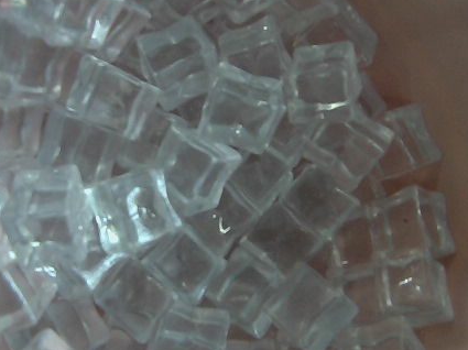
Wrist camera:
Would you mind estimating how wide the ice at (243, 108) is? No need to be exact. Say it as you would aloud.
Three centimetres

